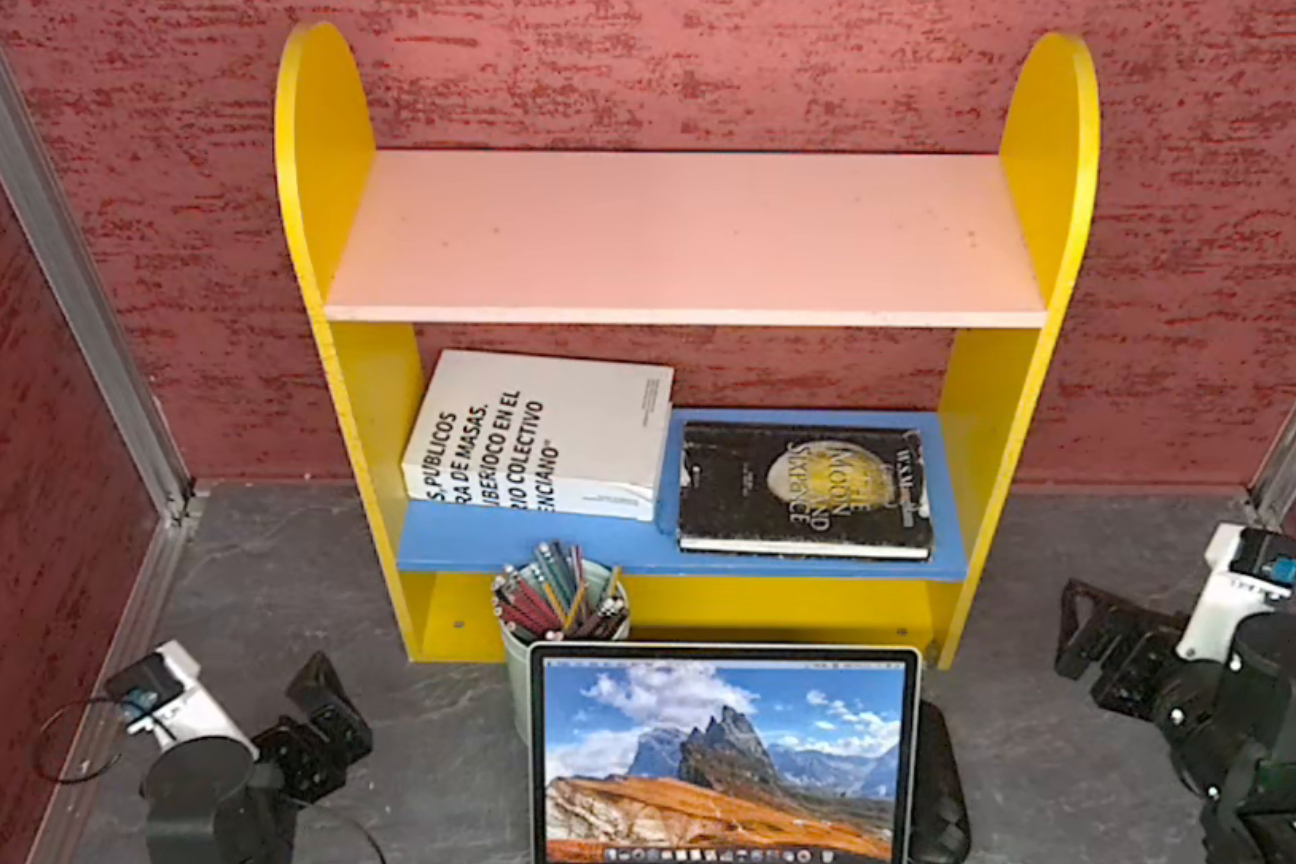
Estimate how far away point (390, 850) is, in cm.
96.8
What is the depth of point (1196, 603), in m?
0.732
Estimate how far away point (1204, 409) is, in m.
1.193
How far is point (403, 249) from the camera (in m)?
0.832
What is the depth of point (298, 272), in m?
0.759
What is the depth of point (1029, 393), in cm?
82.7
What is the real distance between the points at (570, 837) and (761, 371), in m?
0.506
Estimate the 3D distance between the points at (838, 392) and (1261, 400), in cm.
44.0
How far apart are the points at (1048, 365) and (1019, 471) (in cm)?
10.3
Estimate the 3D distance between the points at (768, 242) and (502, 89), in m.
0.267
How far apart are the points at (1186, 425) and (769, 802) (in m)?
0.645
